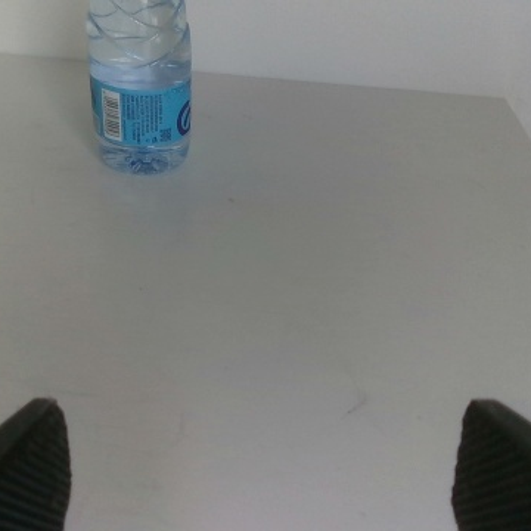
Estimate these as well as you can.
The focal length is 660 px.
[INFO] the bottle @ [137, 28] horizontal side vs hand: left
